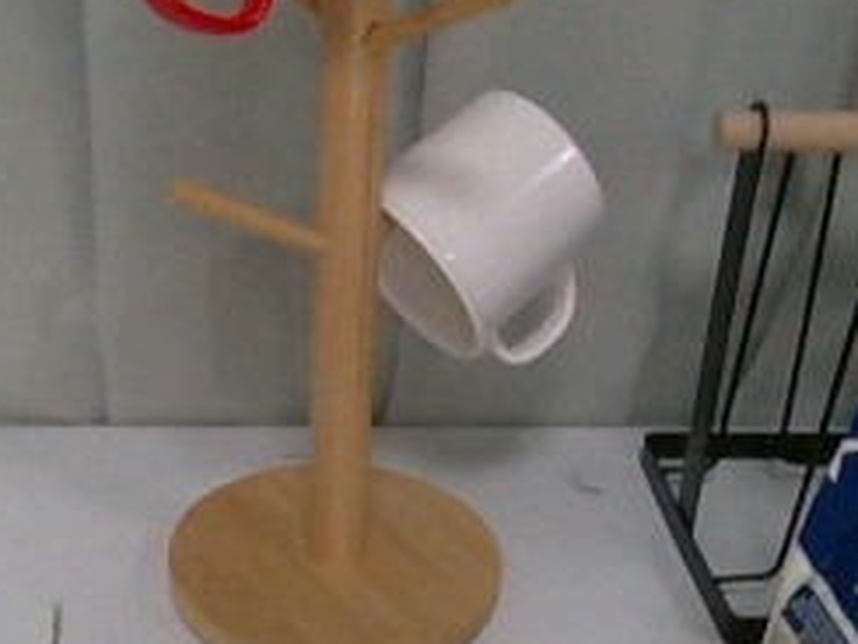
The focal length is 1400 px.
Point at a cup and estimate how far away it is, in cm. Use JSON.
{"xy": [492, 201], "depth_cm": 45.7}
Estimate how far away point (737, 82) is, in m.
0.539
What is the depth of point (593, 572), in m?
0.545
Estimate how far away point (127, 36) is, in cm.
50.1
